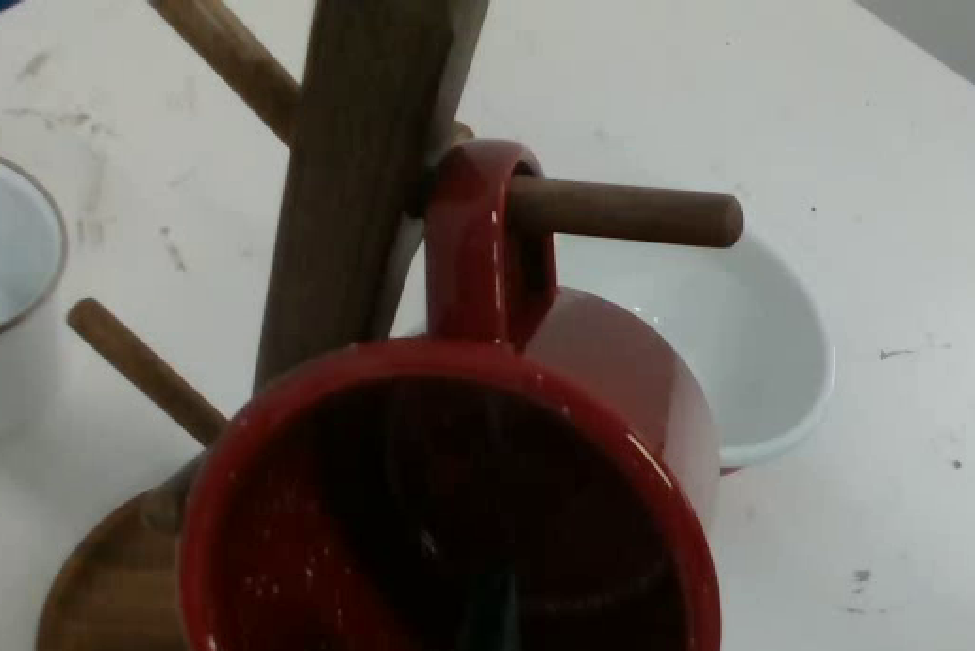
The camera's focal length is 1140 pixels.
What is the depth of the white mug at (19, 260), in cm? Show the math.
True span: about 9.3 cm
Endpoints: (19, 170), (19, 425)
Apparent span = 425 - 170 = 255 px
Distance = focal length * true span / apparent span = 1140 * 9.3 / 255 = 41.6 cm
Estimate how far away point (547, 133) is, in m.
0.617
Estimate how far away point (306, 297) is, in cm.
22.7
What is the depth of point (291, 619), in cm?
21.6
